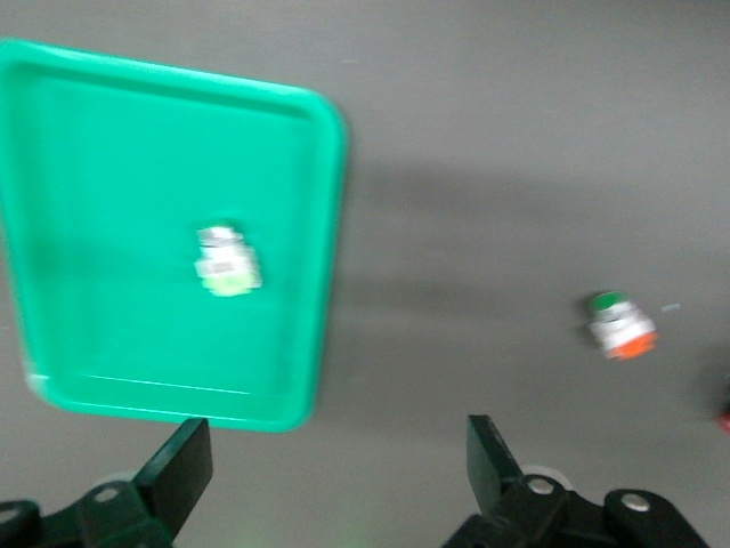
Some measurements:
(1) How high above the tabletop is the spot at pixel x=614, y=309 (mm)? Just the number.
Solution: 25
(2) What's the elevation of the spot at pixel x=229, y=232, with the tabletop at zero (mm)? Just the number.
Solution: 17
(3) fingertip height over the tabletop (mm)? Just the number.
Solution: 256
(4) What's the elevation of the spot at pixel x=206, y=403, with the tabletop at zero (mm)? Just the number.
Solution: 16
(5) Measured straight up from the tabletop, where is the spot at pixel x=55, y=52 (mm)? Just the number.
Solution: 21
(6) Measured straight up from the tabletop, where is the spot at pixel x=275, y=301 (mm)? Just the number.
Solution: 0
